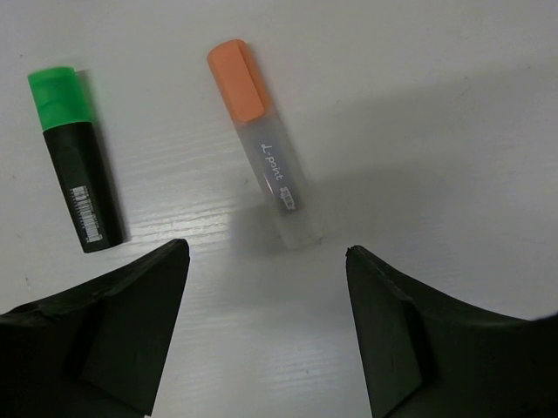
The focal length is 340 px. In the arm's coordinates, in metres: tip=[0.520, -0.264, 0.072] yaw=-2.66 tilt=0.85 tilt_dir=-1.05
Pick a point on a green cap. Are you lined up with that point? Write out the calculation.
Green cap: pixel (60, 98)
Where the gripper would land, going straight down: (272, 237)
Error right in the picture ≈ -0.119 m
Error up in the picture ≈ 0.078 m
Picture right, in the arm's axes = (cos(yaw), sin(yaw)) = (cos(-2.66), sin(-2.66)) = (-0.886, -0.463)
Picture up, in the arm's axes = (-sin(yaw), cos(yaw)) = (0.463, -0.886)
Move = error right × picture right + error up × picture up = -0.119 × (-0.886, -0.463) + 0.078 × (0.463, -0.886) = (0.142, -0.014) m
New position = tip + move = (0.520, -0.264) + (0.142, -0.014) = (0.662, -0.278) m
Distance to move = √(0.142² + (-0.014)²) = 0.143 m
Lined up (within 0.02 m)? 0.143 ≥ 0.02, so no
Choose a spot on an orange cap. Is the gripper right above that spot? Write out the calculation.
Orange cap: pixel (238, 82)
Where the gripper would land, going straight down: (272, 237)
Error right in the picture ≈ -0.019 m
Error up in the picture ≈ 0.085 m
Picture right, in the arm's axes = (cos(yaw), sin(yaw)) = (cos(-2.66), sin(-2.66)) = (-0.886, -0.463)
Picture up, in the arm's axes = (-sin(yaw), cos(yaw)) = (0.463, -0.886)
Move = error right × picture right + error up × picture up = -0.019 × (-0.886, -0.463) + 0.085 × (0.463, -0.886) = (0.056, -0.067) m
New position = tip + move = (0.520, -0.264) + (0.056, -0.067) = (0.576, -0.331) m
Distance to move = √(0.056² + (-0.067)²) = 0.087 m
Lined up (within 0.02 m)? 0.087 ≥ 0.02, so no
